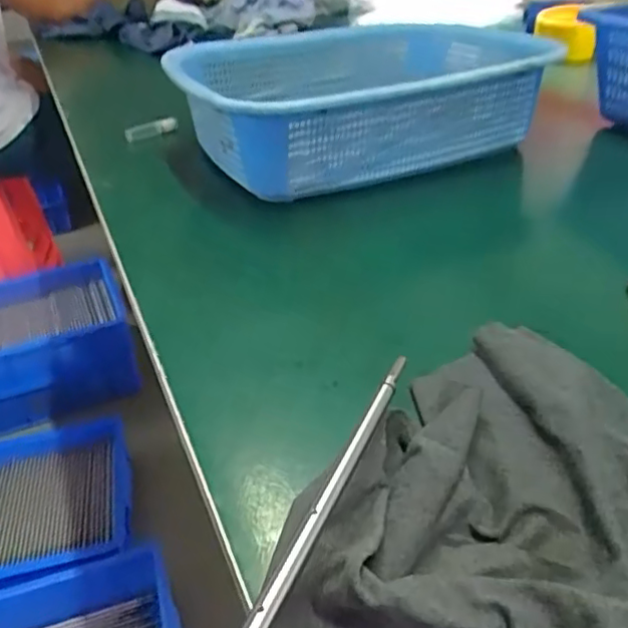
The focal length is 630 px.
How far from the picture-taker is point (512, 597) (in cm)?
22.2

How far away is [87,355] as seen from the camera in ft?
3.962

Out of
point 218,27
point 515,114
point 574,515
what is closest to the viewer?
point 574,515

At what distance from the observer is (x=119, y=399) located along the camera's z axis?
120.3 centimetres

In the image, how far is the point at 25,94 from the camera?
1184mm

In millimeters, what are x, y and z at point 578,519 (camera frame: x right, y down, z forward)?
(108, 84, 256)

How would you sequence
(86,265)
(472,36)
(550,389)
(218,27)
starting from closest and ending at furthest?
(550,389)
(472,36)
(218,27)
(86,265)

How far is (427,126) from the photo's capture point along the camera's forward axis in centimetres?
51.9

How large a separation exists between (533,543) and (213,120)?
15.12 inches

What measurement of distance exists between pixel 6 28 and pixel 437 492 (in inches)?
48.77

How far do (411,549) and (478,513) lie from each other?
37 mm

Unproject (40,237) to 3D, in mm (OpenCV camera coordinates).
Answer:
(-634, -178, 1452)

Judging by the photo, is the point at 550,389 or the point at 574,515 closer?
the point at 574,515

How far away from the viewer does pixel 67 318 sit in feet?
4.358

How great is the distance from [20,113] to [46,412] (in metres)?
0.566

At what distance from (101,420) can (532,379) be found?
3.306 feet

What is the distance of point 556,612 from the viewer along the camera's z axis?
21.5 centimetres

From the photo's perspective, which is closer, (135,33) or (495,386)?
(495,386)

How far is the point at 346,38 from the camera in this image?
635 millimetres

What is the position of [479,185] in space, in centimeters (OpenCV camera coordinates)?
(16.2, -12.7, 61.5)

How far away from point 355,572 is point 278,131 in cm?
33.3

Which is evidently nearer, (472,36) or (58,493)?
(472,36)

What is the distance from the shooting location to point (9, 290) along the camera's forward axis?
1270mm
